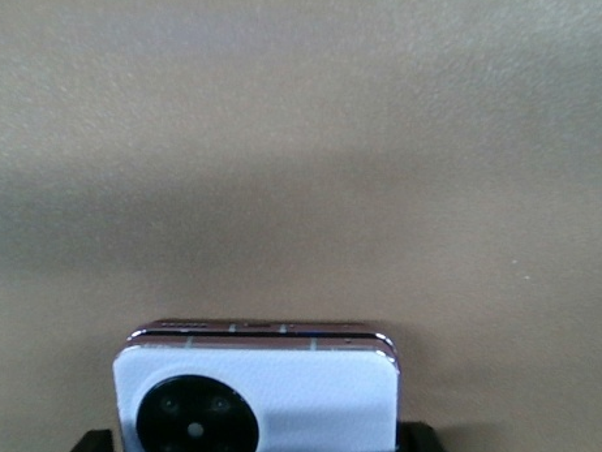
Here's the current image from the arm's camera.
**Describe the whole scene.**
A white-backed phone with a large round black camera area and reddish-brown edges is at the bottom of the view, partly cut off. Dark gripper tips show on either side of it. The rest of the view is a plain tan surface with soft shadows and a couple of tiny pale specks.

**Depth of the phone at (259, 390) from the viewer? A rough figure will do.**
About 124 mm.

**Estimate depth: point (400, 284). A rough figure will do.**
About 133 mm.

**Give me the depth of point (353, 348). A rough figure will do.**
About 122 mm.

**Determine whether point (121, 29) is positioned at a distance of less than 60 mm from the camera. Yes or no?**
No.

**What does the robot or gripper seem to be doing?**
It seems to be holding or about to grip a phone over a plain tan surface.

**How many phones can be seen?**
One phone

